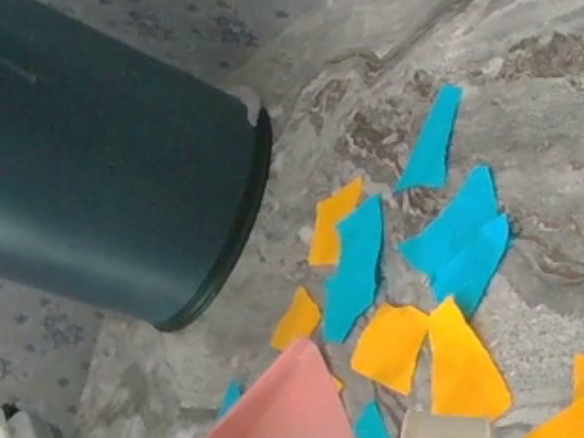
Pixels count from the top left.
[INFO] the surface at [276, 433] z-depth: 47.3 centimeters.
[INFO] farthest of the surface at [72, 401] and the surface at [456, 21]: The surface at [72, 401].
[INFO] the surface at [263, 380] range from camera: 47.9 centimeters.
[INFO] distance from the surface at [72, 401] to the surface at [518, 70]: 68.5 centimeters.
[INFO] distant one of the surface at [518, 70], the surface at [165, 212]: The surface at [165, 212].
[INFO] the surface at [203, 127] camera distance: 63.4 centimeters.
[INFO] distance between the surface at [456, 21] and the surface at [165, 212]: 27.4 centimeters.
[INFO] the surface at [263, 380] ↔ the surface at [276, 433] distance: 3.5 centimeters.
